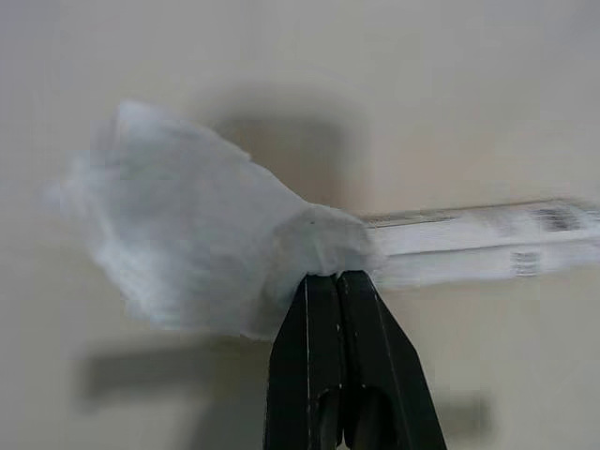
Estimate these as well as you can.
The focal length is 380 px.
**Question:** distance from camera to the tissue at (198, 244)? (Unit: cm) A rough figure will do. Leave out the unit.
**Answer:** 9

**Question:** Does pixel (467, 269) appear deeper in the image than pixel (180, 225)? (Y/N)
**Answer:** Y

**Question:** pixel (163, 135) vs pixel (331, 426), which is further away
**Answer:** pixel (163, 135)

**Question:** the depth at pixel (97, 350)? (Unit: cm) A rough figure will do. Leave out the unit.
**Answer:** 9

